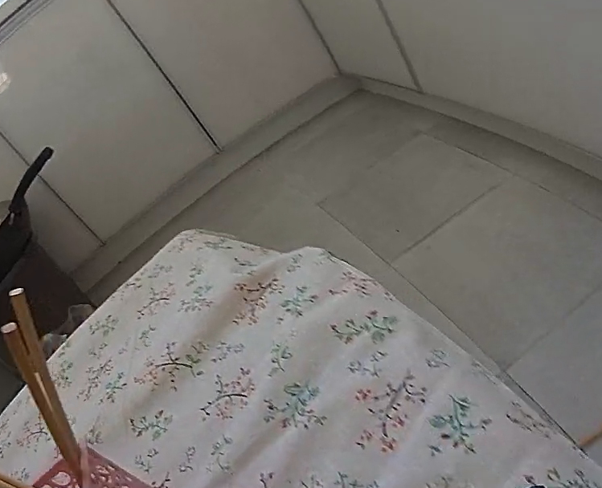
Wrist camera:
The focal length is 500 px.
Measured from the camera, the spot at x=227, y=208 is 1.280 m away.
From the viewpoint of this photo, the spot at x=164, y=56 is 1.165 m away.
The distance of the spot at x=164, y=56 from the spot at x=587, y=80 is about 0.962 m.
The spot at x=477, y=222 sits 0.801 m from the camera.
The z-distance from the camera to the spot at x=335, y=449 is 0.314 m.
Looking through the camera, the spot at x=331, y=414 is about 0.336 m away.
